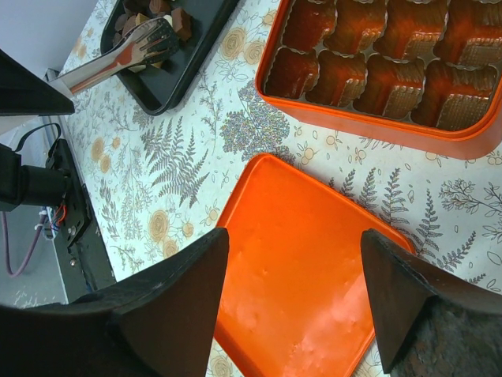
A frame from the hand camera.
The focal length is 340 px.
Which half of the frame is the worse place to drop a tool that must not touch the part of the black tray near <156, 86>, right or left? left
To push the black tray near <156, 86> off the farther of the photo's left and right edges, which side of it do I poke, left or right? left
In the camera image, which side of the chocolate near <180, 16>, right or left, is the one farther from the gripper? left
